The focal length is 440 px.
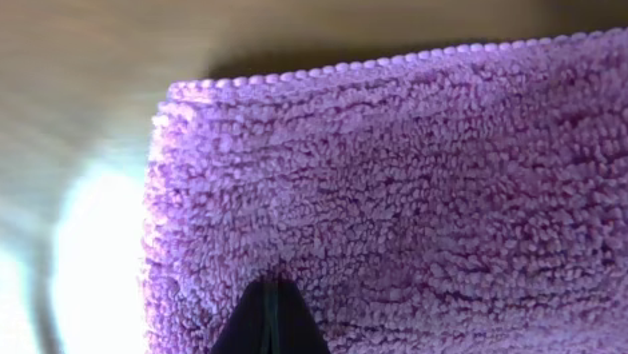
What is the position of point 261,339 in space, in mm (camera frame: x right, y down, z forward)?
(-8, 26, 69)

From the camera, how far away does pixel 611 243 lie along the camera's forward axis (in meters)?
0.091

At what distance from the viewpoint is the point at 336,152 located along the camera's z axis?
8.7cm

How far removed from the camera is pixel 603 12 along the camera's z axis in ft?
0.290

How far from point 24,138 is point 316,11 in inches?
2.79

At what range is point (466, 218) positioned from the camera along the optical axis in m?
0.091

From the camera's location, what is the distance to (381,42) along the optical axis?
90 millimetres

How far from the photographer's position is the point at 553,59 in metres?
0.087

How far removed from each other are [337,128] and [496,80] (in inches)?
1.27

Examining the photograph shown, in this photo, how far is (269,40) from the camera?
3.50 inches

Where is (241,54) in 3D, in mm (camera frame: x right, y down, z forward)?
(-15, -26, 89)

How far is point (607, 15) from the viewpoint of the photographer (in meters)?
0.088

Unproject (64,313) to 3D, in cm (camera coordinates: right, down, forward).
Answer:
(-6.0, 3.3, 10.0)

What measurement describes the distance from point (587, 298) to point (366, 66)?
0.065 meters

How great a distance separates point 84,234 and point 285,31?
2.55 inches

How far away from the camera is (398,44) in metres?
0.090

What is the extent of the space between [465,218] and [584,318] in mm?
32
